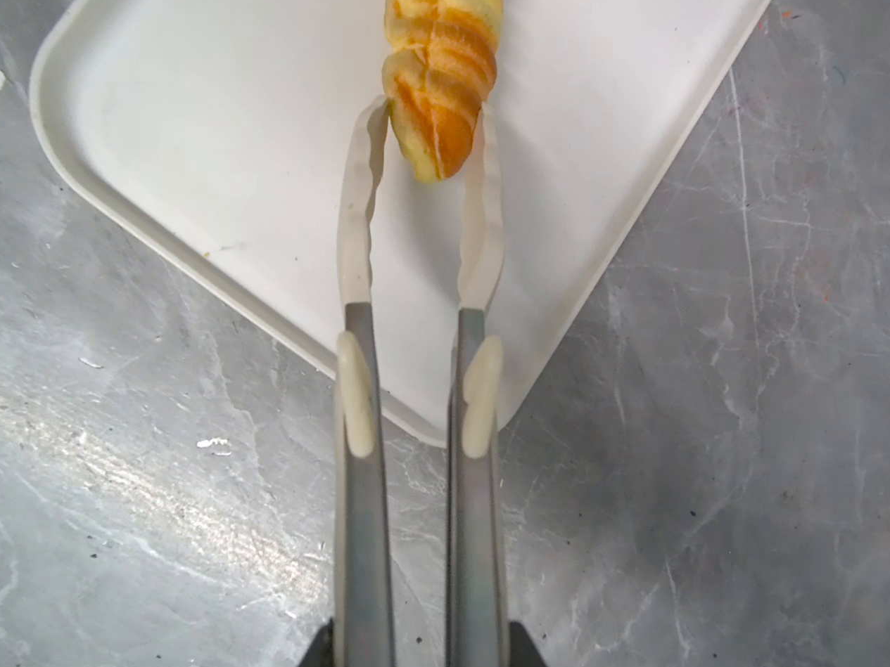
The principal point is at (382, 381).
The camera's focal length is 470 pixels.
I'm trying to figure out where the long ridged orange loaf is compared to the tips of the gripper fingers. Can you give me x, y, z in cm? The axes follow the camera: x right, y down, z forward.
Answer: (0.9, -16.9, 7.4)
